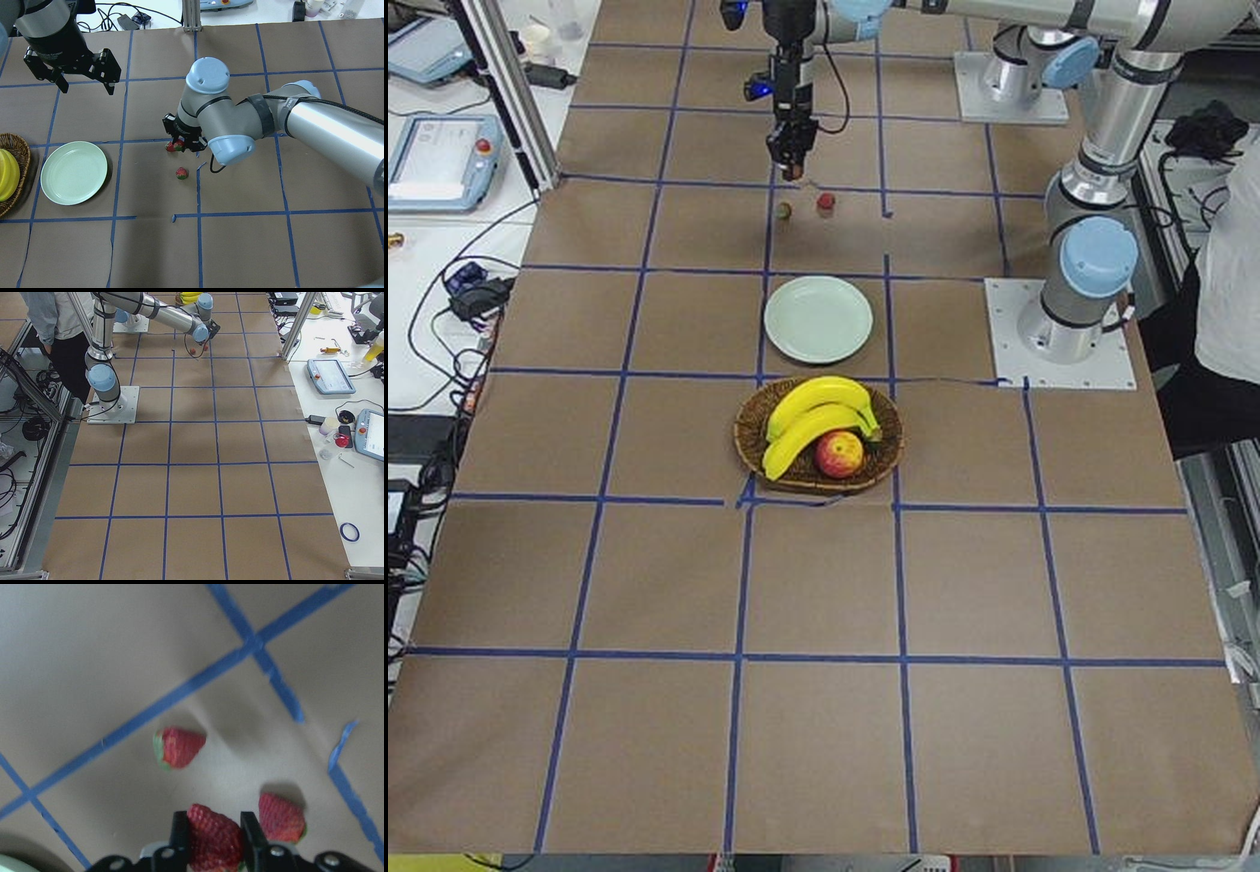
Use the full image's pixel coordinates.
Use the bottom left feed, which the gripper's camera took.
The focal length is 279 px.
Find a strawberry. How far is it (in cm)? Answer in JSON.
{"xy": [213, 838], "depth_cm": 14.1}
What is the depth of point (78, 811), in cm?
25.0
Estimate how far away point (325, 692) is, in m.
0.180
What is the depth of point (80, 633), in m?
0.201
